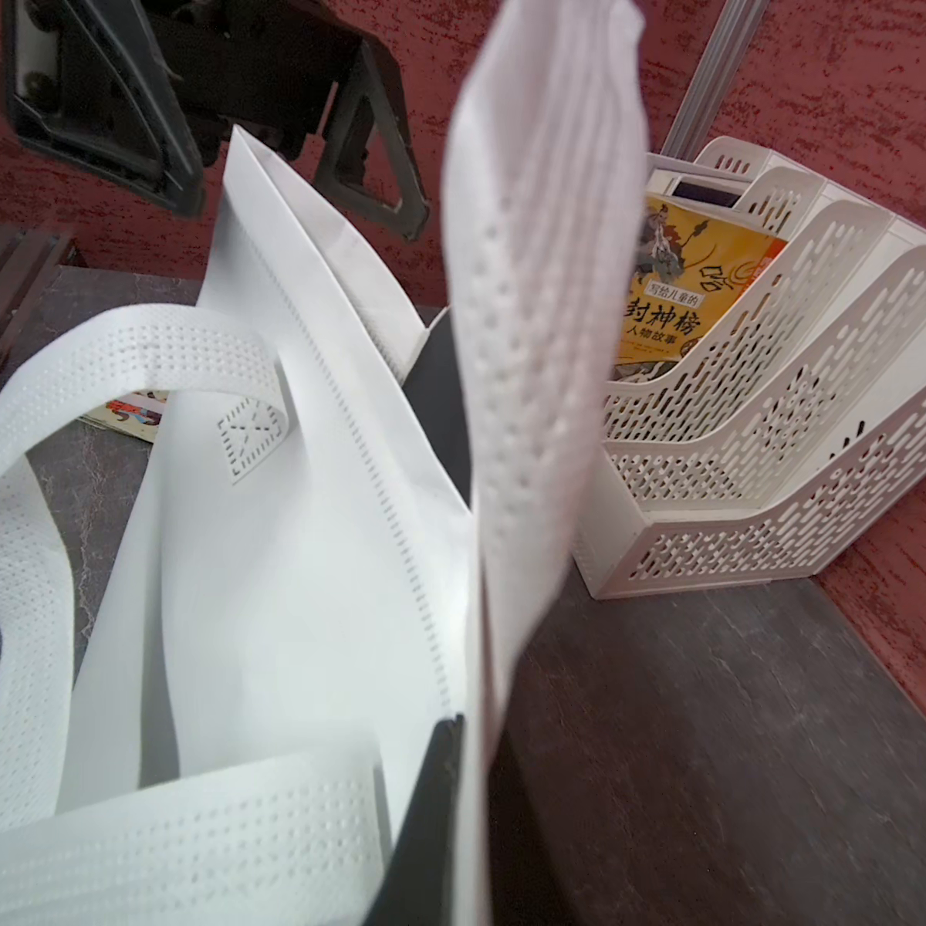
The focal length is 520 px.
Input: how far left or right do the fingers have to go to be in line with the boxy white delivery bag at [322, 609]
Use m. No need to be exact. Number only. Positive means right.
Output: -0.04
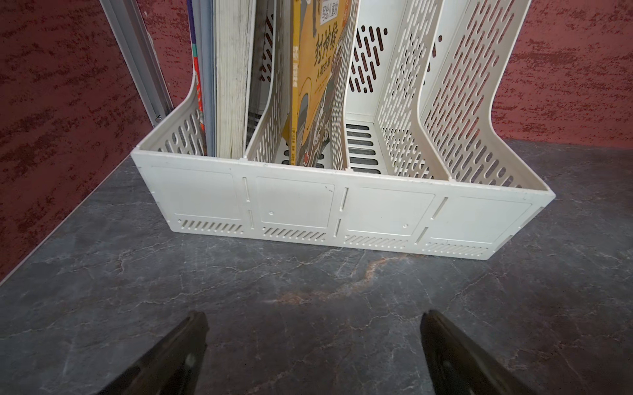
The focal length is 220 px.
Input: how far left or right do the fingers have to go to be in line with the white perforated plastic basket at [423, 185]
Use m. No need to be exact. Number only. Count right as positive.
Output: 0.08
